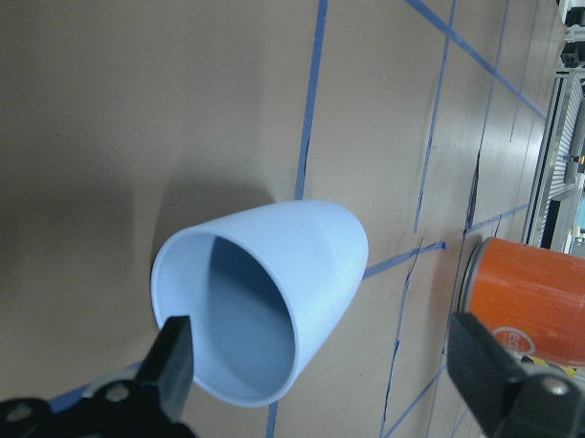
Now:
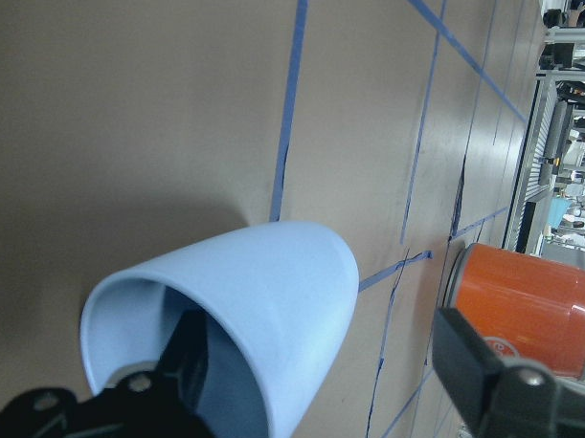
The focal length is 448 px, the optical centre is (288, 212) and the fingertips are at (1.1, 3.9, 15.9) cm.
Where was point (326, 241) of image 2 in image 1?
[340, 216]
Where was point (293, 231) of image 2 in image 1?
[314, 208]
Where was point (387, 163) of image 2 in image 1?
[399, 156]
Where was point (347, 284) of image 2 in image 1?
[356, 252]
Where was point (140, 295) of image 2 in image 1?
[194, 252]
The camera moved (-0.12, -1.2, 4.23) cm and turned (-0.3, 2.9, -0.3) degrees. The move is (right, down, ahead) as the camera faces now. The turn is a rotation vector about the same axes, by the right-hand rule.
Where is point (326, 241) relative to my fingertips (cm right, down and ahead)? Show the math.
In image 1: (340, 216)
Lens distortion: small
With the camera's turn undone = (340, 216) rotated by (0.3, -2.9, 0.3) degrees = (317, 214)
Shift in y = 214 - 241 = -27 px
Pixels from centre = 214 - 212 = 2 px
Depth = (focal length * move down - pixels from centre * move ahead) / shift = (448 * (-1.2) - 2 * 4.23) / (-27) = (-537.6 - 8.46) / (-27) = -546.06 / (-27) = 20.2 cm
Right of the camera = (x - centre x) * depth / focal length = (326 - 288) * 20.2 / 448 = 1.7 cm
Down from the camera = (y - centre y) * depth / focal length = (241 - 212) * 20.2 / 448 = 1.3 cm
From the fingertips = (right, down, depth) - fingertips = (1.7, 1.3, 20.2) - (1.1, 3.9, 15.9) = (0.6, -2.6, 4.3) cm
Between the fingers? no
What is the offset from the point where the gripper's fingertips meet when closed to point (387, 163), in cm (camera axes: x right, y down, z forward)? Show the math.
In image 1: (399, 156)
Lens distortion: small
With the camera's turn undone = (399, 156) rotated by (0.3, -2.9, 0.3) degrees = (376, 155)
Shift in x = 376 - 387 = -11 px
Pixels from centre = 376 - 288 = 88 px
Depth = (focal length * move right - pixels from centre * move ahead) / shift = (448 * (-0.12) - 88 * 4.23) / (-11) = (-53.76 - 372.24) / (-11) = -426 / (-11) = 38.7 cm
Right of the camera = (x - centre x) * depth / focal length = (387 - 288) * 38.7 / 448 = 8.6 cm
Down from the camera = (y - centre y) * depth / focal length = (163 - 212) * 38.7 / 448 = -4.2 cm
From the fingertips = (right, down, depth) - fingertips = (8.6, -4.2, 38.7) - (1.1, 3.9, 15.9) = (7.5, -8.1, 22.8) cm
Between the fingers? no
